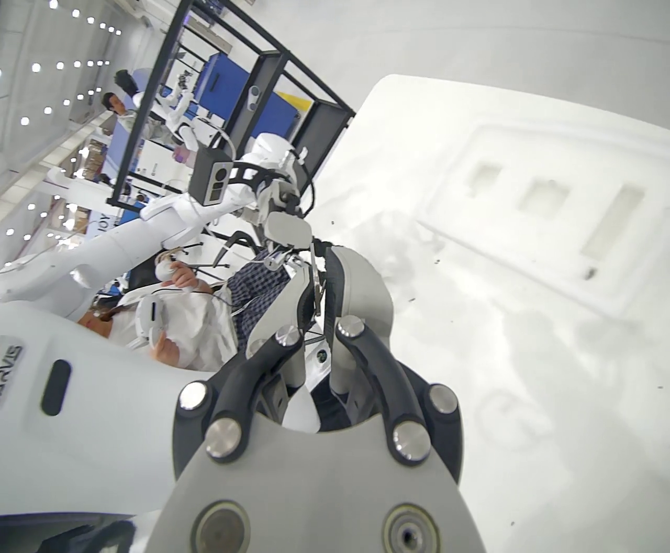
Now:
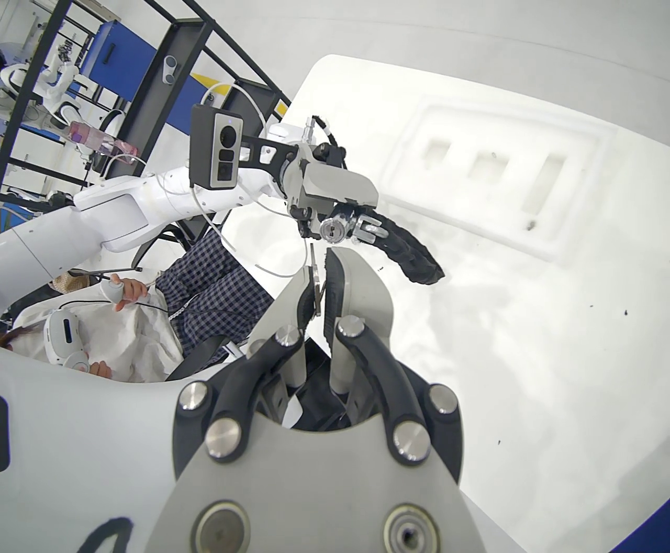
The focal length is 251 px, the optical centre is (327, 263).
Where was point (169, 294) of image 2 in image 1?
[235, 293]
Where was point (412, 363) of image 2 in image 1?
hidden
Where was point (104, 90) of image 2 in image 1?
[212, 113]
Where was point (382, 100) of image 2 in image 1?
[434, 120]
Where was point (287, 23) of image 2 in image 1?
[370, 41]
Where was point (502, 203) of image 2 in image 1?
[556, 243]
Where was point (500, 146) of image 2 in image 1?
[561, 173]
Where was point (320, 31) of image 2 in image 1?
[401, 45]
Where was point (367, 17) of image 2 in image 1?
[450, 25]
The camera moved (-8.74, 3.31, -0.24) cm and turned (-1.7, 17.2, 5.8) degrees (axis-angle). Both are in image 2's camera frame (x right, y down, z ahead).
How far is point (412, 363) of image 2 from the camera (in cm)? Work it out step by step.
Same point in image 1: hidden, so can't triangulate
Estimated depth ≈ 44.1 cm
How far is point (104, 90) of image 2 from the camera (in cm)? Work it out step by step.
Same point in image 1: (212, 113)
Lens distortion: too large to triangulate
Estimated depth ≈ 269.0 cm
